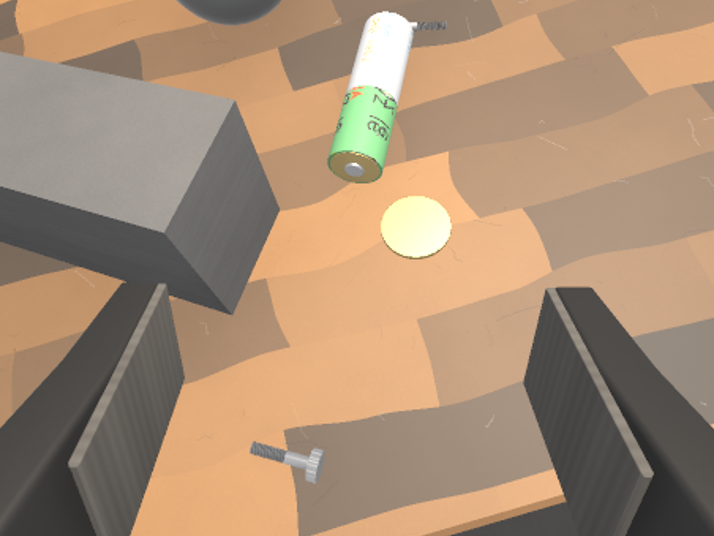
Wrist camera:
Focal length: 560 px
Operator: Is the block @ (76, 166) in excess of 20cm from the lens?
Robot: No
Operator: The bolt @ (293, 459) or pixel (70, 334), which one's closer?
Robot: bolt @ (293, 459)
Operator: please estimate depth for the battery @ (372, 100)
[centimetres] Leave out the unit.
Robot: 20.8
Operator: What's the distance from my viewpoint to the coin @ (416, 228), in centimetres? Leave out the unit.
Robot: 20.4
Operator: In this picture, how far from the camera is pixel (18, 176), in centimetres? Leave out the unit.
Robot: 15.5
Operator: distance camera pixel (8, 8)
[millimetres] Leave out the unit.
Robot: 282
